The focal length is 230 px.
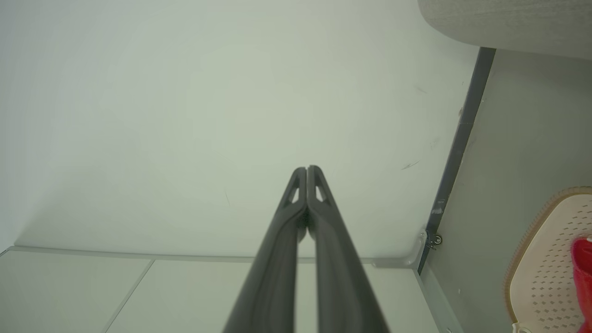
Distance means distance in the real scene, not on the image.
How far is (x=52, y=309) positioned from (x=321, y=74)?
1.317m

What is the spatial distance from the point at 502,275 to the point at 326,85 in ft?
2.470

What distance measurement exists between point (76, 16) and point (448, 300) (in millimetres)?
1551

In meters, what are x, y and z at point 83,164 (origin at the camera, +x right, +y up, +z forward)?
(-0.802, 0.075, 0.833)

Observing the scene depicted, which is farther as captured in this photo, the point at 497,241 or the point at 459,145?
the point at 459,145

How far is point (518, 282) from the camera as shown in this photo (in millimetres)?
432

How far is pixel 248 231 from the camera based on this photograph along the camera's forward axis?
3.344 ft

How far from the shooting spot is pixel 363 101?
28.11 inches

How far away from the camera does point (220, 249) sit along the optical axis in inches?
42.42

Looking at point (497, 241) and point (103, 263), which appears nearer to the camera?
point (497, 241)

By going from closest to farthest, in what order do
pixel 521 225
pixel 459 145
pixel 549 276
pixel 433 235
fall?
pixel 549 276 → pixel 521 225 → pixel 459 145 → pixel 433 235

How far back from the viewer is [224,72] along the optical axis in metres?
0.663

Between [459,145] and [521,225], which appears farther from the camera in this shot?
[459,145]

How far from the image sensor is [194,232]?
3.343 ft

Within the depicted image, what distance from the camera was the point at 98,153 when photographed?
80.7 centimetres

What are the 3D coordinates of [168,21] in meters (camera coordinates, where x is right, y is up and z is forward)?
(-0.339, 0.432, 0.588)

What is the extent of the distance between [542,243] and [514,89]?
0.421 metres

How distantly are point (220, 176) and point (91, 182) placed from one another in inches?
20.53

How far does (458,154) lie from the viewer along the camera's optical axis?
2.619ft

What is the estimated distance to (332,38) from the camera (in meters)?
0.619

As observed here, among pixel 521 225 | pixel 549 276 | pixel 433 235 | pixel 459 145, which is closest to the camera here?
pixel 549 276

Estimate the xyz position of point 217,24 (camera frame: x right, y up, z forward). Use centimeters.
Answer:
(-21.1, 42.3, 59.5)

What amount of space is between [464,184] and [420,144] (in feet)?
0.718
